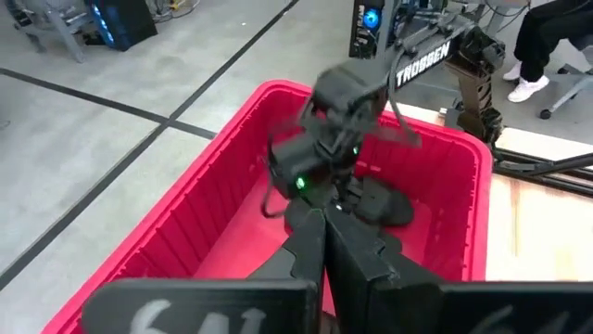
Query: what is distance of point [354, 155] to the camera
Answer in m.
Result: 0.401 meters.
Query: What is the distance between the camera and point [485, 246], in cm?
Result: 40.3 centimeters.
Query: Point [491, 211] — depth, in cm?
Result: 66.3 centimeters.
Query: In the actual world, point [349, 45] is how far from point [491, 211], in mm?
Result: 2506 millimeters.
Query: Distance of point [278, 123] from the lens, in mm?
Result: 676 millimeters.
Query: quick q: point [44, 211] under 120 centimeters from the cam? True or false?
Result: False.
